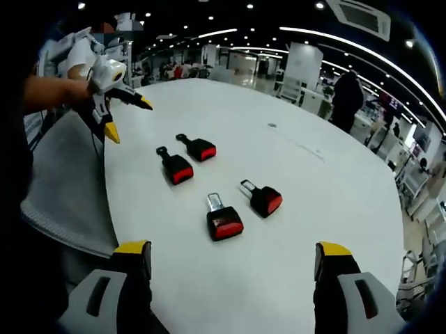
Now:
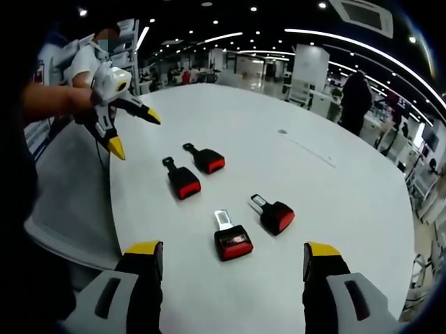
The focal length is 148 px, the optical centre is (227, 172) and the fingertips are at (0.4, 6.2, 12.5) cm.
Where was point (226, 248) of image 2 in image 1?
[218, 227]
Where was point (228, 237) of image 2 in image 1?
[220, 217]
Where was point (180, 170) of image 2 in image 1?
[174, 157]
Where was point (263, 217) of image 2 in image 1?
[253, 201]
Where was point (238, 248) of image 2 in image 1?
[230, 228]
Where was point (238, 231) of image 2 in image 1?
[229, 212]
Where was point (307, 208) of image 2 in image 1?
[295, 194]
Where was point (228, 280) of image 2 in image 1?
[218, 261]
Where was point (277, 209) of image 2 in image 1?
[266, 193]
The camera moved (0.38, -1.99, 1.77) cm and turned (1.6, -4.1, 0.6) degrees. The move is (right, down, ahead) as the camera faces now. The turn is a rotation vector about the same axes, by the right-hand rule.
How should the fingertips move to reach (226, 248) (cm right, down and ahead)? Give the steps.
In image 1: (218, 227)
Lens distortion: too large to triangulate
Depth by eye ≈ 19.2 cm
Right of the camera ≈ -0.2 cm
Down from the camera ≈ 10.8 cm
From the fingertips = (right, down, depth) - fingertips = (-0.2, 10.8, 19.2) - (0.4, 6.2, 12.5) = (-0.6, 4.6, 6.7) cm
Is that point where the fingertips would close? no
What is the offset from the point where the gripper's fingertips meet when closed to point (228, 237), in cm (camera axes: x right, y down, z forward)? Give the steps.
In image 1: (220, 217)
Lens distortion: too large to triangulate
Depth by eye ≈ 20.3 cm
Right of the camera ≈ 0.1 cm
Down from the camera ≈ 9.6 cm
From the fingertips = (right, down, depth) - fingertips = (0.1, 9.6, 20.3) - (0.4, 6.2, 12.5) = (-0.3, 3.4, 7.8) cm
Is that point where the fingertips would close? no
